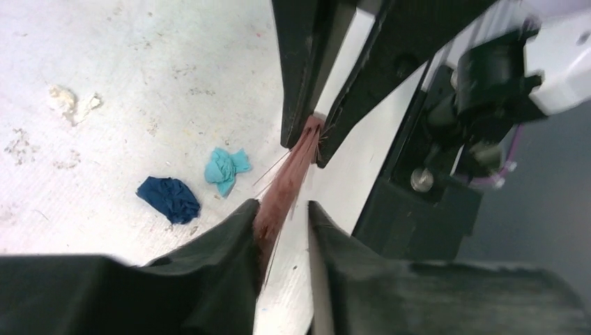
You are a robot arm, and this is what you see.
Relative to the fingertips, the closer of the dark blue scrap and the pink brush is the pink brush.
